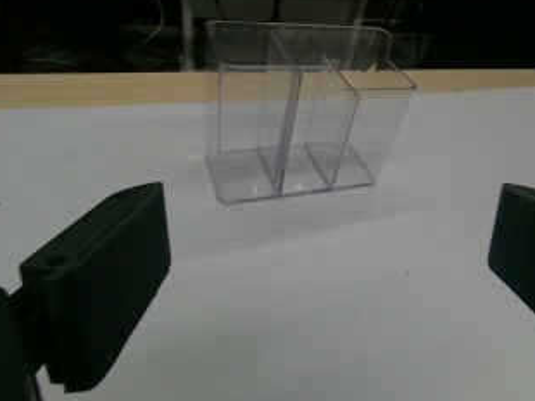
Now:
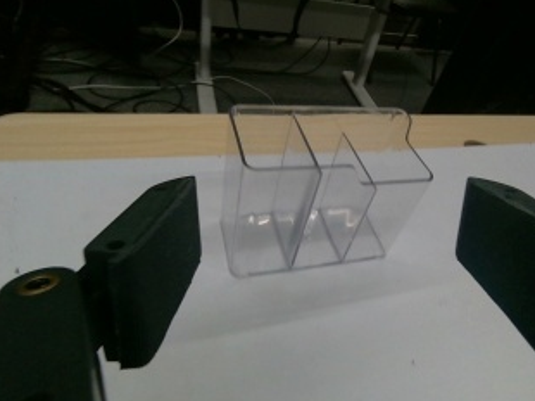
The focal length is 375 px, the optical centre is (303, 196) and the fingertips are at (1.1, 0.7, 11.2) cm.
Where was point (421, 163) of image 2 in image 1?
[404, 76]
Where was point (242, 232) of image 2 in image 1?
[227, 164]
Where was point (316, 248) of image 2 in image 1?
[304, 177]
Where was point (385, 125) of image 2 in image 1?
[366, 43]
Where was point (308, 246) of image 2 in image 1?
[294, 175]
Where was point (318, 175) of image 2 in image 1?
[297, 79]
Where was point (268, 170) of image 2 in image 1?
[246, 71]
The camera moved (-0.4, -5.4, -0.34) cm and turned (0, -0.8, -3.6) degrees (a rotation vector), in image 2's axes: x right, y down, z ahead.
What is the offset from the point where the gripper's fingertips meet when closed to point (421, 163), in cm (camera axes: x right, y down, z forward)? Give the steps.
Same point in image 1: (404, 76)
Lens distortion: small
Without the rotation = (404, 76) rotated by (0, 0.8, 3.6) degrees = (417, 82)
Shift in y = 82 - 163 = -81 px
Pixels from centre = 82 - 196 = -114 px
Depth = (focal length * move down - pixels from centre * move ahead) / shift = (375 * (-5.4) - (-114) * (-0.34)) / (-81) = (-2025 - 38.76) / (-81) = -2063.76 / (-81) = 25.5 cm
Right of the camera = (x - centre x) * depth / focal length = (421 - 303) * 25.5 / 375 = 8.0 cm
Down from the camera = (y - centre y) * depth / focal length = (163 - 196) * 25.5 / 375 = -2.2 cm
Offset = (right, down, depth) - fingertips = (8.0, -2.2, 25.5) - (1.1, 0.7, 11.2) = (6.9, -2.9, 14.3) cm
Would the fingertips close on that exact spot? no
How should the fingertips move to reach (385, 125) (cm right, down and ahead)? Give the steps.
Same point in image 1: (366, 43)
Lens distortion: small
Without the rotation = (366, 43) rotated by (0, 0.8, 3.6) degrees = (381, 47)
Shift in y = 47 - 125 = -78 px
Pixels from centre = 47 - 196 = -149 px
Depth = (focal length * move down - pixels from centre * move ahead) / shift = (375 * (-5.4) - (-149) * (-0.34)) / (-78) = (-2025 - 50.66) / (-78) = -2075.66 / (-78) = 26.6 cm
Right of the camera = (x - centre x) * depth / focal length = (385 - 303) * 26.6 / 375 = 5.8 cm
Down from the camera = (y - centre y) * depth / focal length = (125 - 196) * 26.6 / 375 = -5.0 cm
Offset = (right, down, depth) - fingertips = (5.8, -5.0, 26.6) - (1.1, 0.7, 11.2) = (4.7, -5.7, 15.4) cm
Would the fingertips close on that exact spot? no
